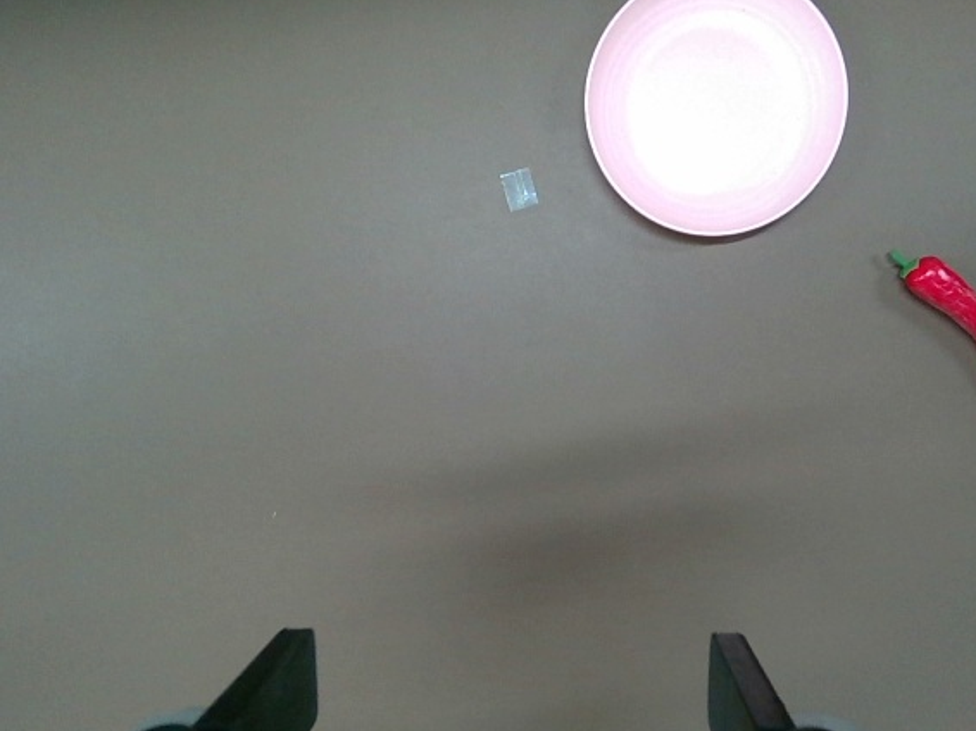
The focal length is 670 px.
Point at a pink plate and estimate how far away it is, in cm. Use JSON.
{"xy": [718, 71], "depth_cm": 51.5}
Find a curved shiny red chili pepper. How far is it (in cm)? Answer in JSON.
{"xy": [928, 278], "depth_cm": 51.6}
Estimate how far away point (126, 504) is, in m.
0.588
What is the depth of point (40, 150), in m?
0.550
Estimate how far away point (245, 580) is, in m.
0.593
